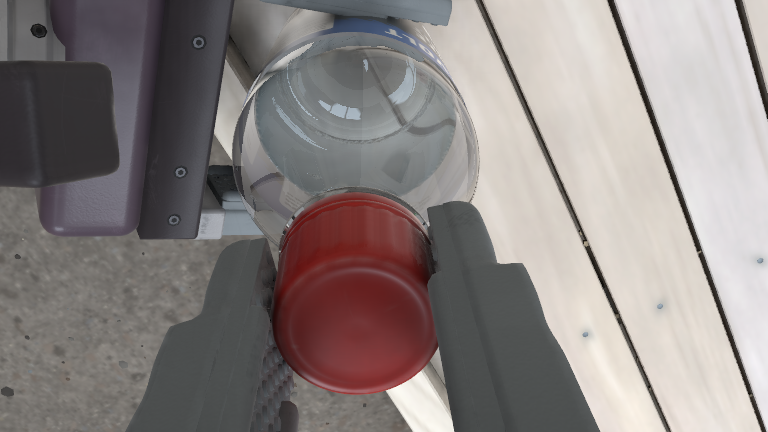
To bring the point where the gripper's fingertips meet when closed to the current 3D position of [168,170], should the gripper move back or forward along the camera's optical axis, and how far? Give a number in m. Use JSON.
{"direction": "forward", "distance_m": 0.072}

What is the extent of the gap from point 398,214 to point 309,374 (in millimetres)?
37

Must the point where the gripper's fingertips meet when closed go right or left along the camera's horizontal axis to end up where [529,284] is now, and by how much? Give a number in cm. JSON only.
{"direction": "right", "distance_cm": 2.9}

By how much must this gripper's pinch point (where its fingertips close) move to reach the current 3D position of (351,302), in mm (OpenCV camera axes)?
(-1, 3, -23)

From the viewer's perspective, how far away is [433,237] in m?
0.134

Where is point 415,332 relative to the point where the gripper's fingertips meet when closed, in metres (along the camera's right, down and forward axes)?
(0.012, 0.009, -0.020)

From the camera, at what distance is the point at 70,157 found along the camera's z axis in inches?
5.34

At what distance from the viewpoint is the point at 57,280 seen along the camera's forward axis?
971 millimetres

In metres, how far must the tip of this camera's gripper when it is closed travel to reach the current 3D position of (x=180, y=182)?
0.101

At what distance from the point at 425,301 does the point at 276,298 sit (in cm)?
2.8

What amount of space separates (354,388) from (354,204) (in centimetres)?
3.7

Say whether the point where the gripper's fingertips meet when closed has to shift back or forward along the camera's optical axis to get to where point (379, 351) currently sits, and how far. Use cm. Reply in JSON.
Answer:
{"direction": "back", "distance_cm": 1.8}

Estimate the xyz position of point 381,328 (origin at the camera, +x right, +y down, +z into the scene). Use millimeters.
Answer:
(0, 21, 132)

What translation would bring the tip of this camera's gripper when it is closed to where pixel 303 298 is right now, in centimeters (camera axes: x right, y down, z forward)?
(-0.9, 0.2, -2.4)

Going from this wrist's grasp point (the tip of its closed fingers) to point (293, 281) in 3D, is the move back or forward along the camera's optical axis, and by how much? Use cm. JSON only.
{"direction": "back", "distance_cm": 2.6}

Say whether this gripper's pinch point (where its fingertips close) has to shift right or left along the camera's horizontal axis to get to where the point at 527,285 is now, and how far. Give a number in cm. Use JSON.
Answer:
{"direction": "right", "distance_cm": 2.9}

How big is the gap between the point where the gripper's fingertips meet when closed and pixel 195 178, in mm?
100

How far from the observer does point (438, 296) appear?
115 millimetres

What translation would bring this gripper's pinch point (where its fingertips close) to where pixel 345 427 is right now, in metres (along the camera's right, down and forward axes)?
(-0.056, 0.326, 0.961)

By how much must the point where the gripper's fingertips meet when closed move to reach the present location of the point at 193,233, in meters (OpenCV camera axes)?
(-0.060, -0.007, 0.087)
